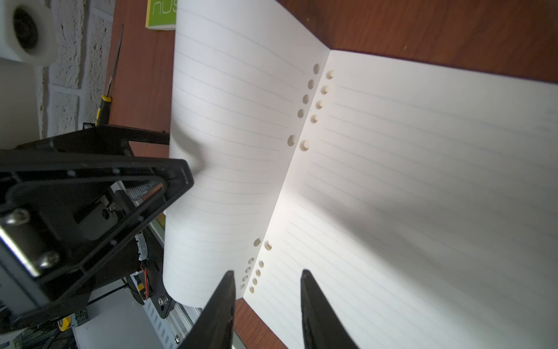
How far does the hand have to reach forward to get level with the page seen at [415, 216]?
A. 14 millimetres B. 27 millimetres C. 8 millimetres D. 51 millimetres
B. 27 millimetres
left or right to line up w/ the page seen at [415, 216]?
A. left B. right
B. right
